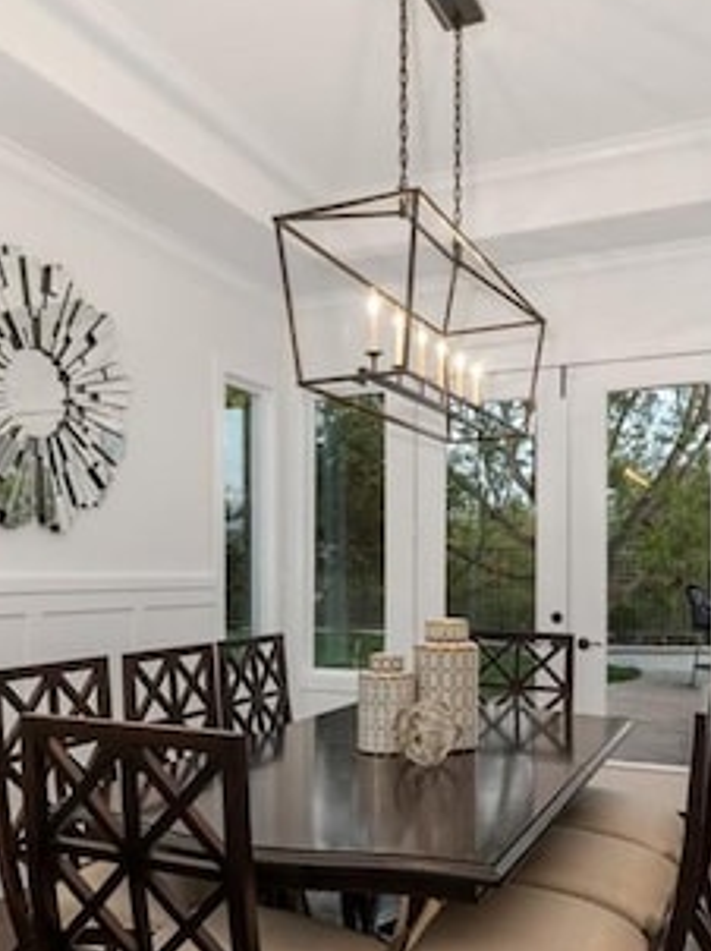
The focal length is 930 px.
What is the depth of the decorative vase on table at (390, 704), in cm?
256.2
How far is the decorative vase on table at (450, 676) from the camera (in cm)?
261.7
